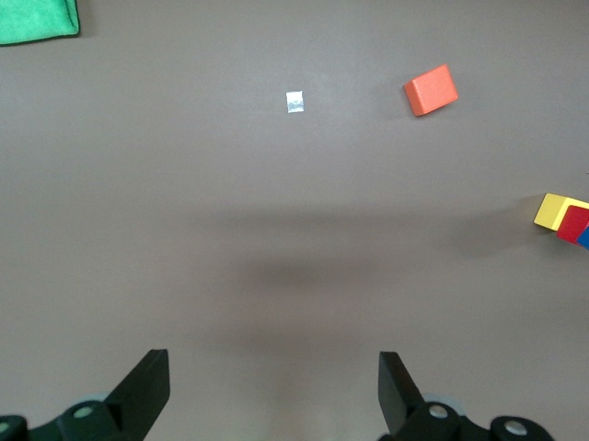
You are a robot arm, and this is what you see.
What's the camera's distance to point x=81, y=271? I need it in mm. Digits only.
618
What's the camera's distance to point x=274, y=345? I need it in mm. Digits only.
629
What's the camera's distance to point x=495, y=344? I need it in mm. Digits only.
606
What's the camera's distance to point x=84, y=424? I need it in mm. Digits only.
98
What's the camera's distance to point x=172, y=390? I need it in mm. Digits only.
663
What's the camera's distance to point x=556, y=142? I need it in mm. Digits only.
528
